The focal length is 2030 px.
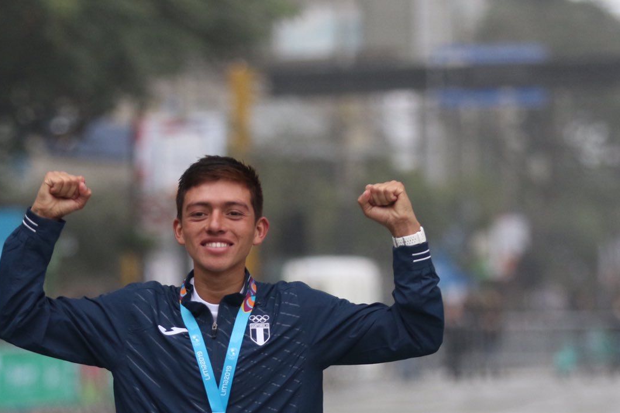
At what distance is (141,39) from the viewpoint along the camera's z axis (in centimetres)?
3822

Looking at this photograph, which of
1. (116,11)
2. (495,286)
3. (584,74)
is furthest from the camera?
(495,286)

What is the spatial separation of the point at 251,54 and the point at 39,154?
1328cm

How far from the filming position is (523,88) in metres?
57.6

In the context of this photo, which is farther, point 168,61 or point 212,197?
point 168,61

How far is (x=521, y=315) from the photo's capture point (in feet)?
194

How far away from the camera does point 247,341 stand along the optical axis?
498 centimetres

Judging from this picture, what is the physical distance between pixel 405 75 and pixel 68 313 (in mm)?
53439

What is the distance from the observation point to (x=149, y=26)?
3861cm

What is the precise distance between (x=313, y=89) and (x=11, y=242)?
54.6 m

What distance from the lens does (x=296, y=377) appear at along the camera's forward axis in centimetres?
501

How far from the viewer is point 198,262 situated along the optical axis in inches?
197

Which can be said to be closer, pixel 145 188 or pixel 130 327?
pixel 130 327

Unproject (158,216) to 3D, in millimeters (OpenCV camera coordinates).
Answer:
(-2850, 179, 38052)

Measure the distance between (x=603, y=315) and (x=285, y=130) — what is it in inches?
1003

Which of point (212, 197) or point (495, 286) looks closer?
point (212, 197)

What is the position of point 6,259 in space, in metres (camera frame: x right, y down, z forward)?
(-0.76, 0.13, 5.07)

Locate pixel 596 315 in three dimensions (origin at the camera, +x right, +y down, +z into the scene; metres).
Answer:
(7.61, 2.89, 54.33)

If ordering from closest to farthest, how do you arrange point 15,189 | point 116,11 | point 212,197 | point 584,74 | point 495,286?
point 212,197 < point 116,11 < point 15,189 < point 584,74 < point 495,286

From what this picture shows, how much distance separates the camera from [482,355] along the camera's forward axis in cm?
4692

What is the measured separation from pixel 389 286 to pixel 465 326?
22484 mm

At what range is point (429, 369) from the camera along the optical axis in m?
50.8

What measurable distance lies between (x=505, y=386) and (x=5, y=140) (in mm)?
11545
